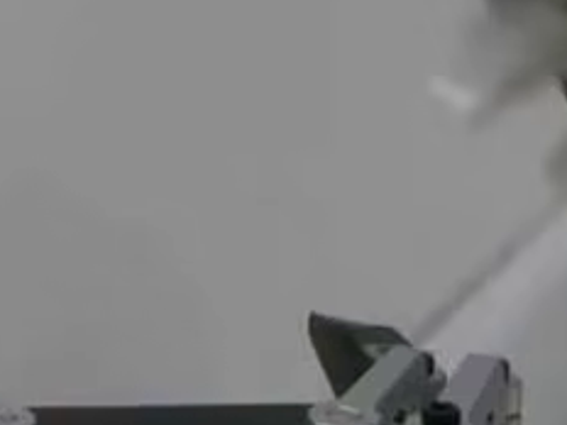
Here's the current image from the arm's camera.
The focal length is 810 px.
Please tell me the depth of the point at (1, 123) as seen from the camera.
A: 313 millimeters
B: 1347 millimeters
C: 650 millimeters
D: 151 millimeters
-> C: 650 millimeters
I'd like the distance from the camera to the point at (333, 37).
A: 100 millimeters
B: 346 millimeters
C: 186 millimeters
D: 645 millimeters
-> D: 645 millimeters
Range to the point at (86, 240)?
A: 672 millimeters
B: 355 millimeters
C: 1270 millimeters
-> A: 672 millimeters
How far away from the viewer does the point at (270, 135) sit?
A: 302 millimeters
B: 659 millimeters
C: 139 millimeters
-> B: 659 millimeters
At what distance from the camera does the point at (13, 392) appear?
A: 696 millimeters
B: 1234 millimeters
-> A: 696 millimeters
Please give distance of the point at (265, 379) from the point at (1, 123).
A: 310 millimeters
B: 909 millimeters
C: 635 millimeters
D: 444 millimeters
-> A: 310 millimeters
